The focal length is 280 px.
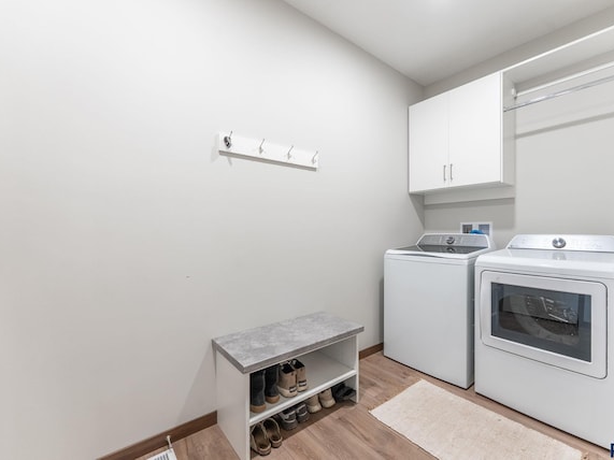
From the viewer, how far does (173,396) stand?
1.51 m

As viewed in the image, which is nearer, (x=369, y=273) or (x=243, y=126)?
(x=243, y=126)

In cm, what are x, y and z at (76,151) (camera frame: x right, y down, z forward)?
(-101, -35, 127)

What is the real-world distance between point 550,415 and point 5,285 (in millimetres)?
2699

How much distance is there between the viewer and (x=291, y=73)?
192cm

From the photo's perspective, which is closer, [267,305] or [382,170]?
[267,305]

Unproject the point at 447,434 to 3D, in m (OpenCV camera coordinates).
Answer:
(0.76, 1.10, 1.51)

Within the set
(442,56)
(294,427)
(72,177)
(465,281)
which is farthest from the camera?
(442,56)

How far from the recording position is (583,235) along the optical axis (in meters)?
1.84

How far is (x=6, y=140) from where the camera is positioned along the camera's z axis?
115cm

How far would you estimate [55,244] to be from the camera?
123cm

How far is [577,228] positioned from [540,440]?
1425 millimetres

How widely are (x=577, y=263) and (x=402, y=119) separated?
1.80 m

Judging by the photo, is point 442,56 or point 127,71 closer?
point 127,71

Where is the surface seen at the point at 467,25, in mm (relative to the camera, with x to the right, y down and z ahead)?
(1160, -1479, 2024)

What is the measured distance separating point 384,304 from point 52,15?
8.62 feet

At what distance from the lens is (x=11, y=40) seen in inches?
45.2

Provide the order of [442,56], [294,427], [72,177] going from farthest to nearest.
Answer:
[442,56], [294,427], [72,177]

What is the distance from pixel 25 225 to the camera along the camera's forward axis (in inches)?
46.5

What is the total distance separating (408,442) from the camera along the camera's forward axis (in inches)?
57.6

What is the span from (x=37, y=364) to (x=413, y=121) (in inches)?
119

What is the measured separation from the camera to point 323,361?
77.0 inches

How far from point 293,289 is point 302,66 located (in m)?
1.55
